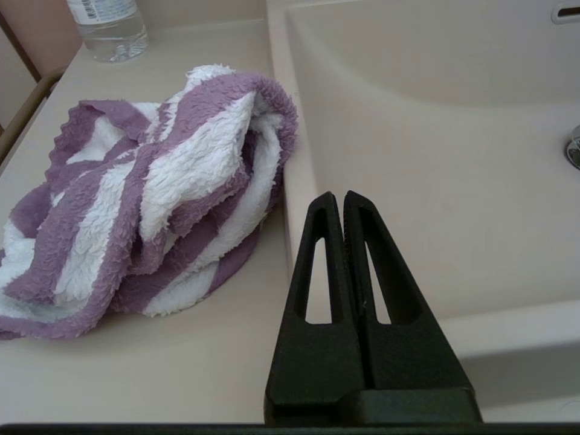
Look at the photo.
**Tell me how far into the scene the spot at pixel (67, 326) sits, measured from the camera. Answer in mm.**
approx. 192 mm

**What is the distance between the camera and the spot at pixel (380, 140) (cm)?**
approx. 36.8 cm

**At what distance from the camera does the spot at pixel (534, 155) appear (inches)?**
approx. 13.7 in

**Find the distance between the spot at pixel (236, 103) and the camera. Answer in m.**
approx. 0.157 m

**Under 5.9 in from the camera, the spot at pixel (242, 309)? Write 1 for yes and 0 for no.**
0

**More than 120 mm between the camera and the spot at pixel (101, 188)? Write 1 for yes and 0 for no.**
1

